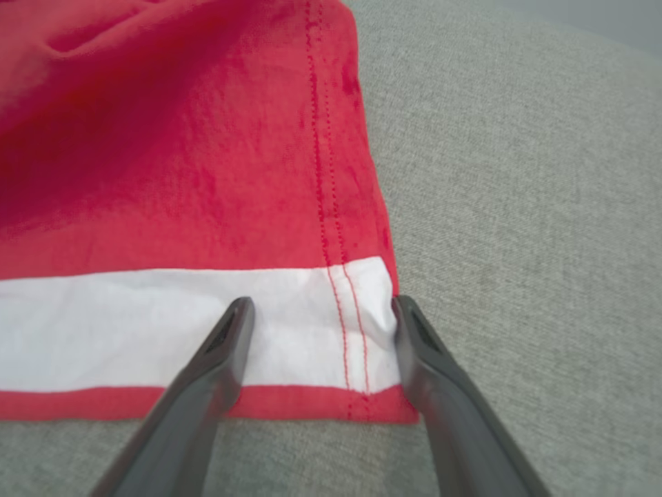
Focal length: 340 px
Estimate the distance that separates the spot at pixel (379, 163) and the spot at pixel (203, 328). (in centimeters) 9.2 cm.
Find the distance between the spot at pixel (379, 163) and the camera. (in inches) 5.5 in.
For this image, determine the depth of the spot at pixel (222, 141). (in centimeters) 12.1 cm.
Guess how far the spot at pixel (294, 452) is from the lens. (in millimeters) 84 mm.
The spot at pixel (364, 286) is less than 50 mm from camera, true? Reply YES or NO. NO.
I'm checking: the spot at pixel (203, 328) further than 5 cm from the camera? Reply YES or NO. YES.
